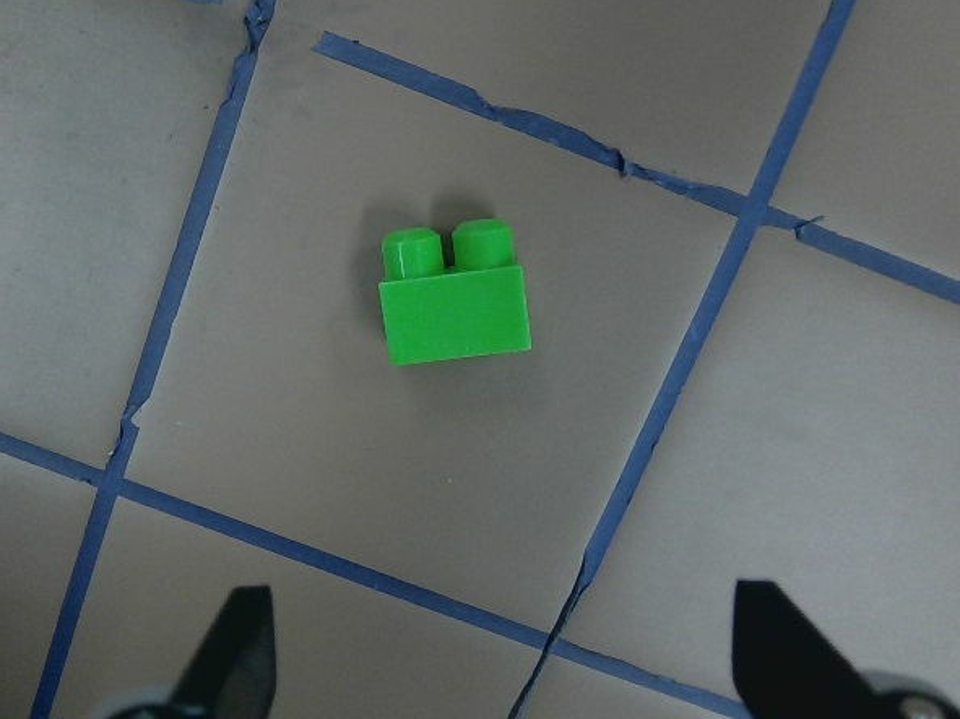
**Question:** How far ahead, along the approach direction, is the green two-stud plastic brick near [454, 296] from the gripper fingers? (in inches) No need to be exact. Reply in plain English.
**Answer:** Close to 7 inches.

**Question:** To center the green two-stud plastic brick near [454, 296] on the gripper's axis, what sideways and vertical motion is required? (in inches) No need to be exact. Reply in plain English.
**Answer:** 0 inches to the left and 2 inches up to line up with the green two-stud plastic brick near [454, 296].

